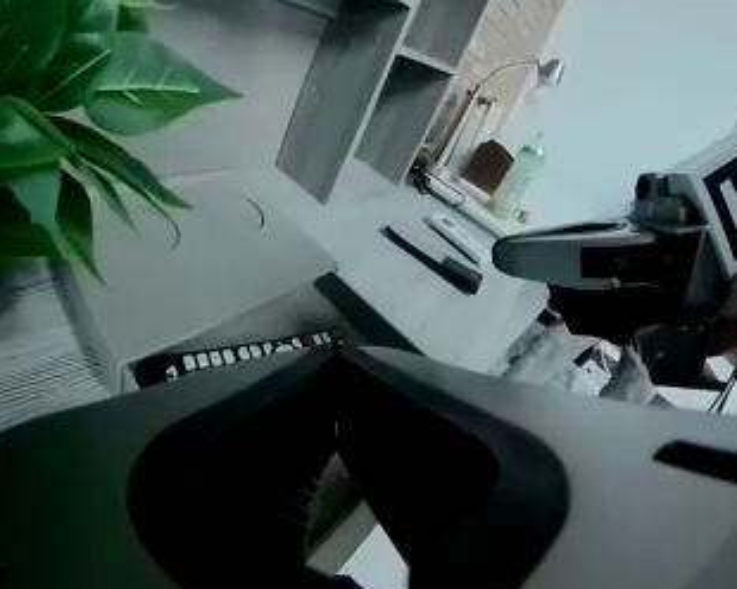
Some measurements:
The distance from the camera to the surface at (10, 62) comes out to 7.7 cm.
The surface at (98, 397) and the surface at (10, 62) are 23.3 cm apart.
From where the picture was taken, the surface at (269, 309) is about 36.0 cm away.
Relative to the camera, the surface at (398, 333) sits at a depth of 37.7 cm.
